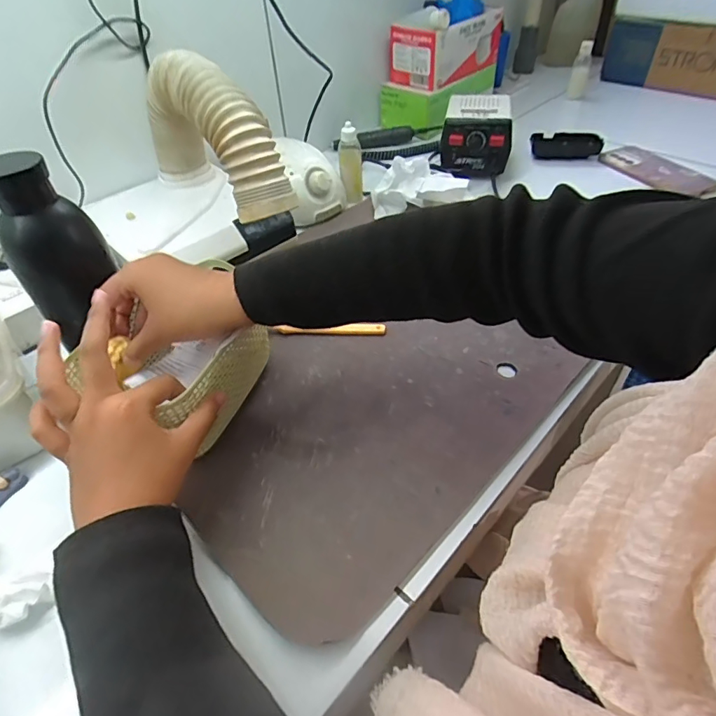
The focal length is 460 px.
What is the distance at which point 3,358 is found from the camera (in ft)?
1.238

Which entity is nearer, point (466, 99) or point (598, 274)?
point (598, 274)

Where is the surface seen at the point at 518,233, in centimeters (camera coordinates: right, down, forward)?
(10.7, -8.3, 30.8)

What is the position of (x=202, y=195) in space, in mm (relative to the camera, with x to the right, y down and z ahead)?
(-193, -202, 575)

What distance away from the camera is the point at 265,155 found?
1.438 feet

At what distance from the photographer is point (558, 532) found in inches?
7.80

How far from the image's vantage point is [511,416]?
15.92 inches

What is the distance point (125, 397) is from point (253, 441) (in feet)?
0.415

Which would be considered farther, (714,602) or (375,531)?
(375,531)

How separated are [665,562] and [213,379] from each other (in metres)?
0.304

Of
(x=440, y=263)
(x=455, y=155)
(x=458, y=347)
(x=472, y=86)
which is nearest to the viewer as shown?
(x=440, y=263)

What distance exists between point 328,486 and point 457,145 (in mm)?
559

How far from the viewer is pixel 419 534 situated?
336 millimetres

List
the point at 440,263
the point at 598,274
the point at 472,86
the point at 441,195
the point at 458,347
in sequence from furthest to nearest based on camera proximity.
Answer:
the point at 472,86 > the point at 441,195 > the point at 458,347 > the point at 440,263 > the point at 598,274

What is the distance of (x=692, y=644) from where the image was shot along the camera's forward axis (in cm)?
15.5

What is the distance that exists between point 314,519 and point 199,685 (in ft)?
0.438

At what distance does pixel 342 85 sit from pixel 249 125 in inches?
21.29

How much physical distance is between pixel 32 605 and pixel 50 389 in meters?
0.146

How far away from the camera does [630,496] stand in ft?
0.624

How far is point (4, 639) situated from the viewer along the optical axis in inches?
11.88

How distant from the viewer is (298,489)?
0.368 m

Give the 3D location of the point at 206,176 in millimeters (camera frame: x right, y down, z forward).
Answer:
(-188, -225, 573)

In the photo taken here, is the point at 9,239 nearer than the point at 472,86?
Yes
